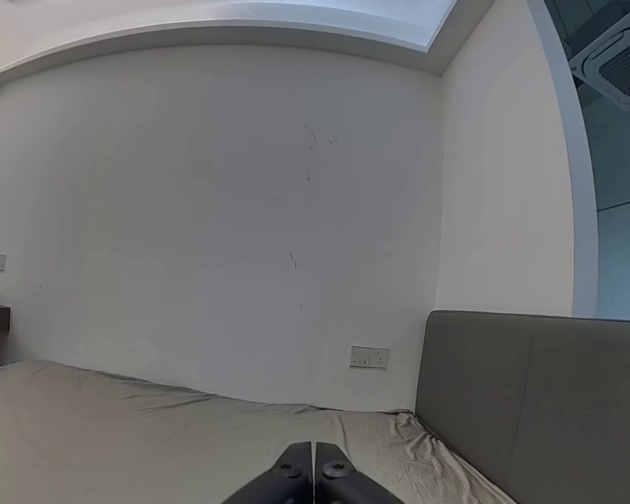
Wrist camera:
Depth to the spot at <501, 135>, please. Tell me briefly.
About 3.4 ft from the camera.
I want to know how far the spot at <386, 48> is from the camera. Tell me briefly.
It's about 5.0 ft away.
Give the depth of the spot at <472, 89> relative to the camera. Tell me briefly.
It's roughly 4.1 ft from the lens.
Depth reading at the spot at <388, 317>? Tell me briefly.
I'd estimate 4.6 ft.
Q: distance between the spot at <78, 234> and the spot at <393, 161>? Tell me briefly.
Approximately 5.3 ft.
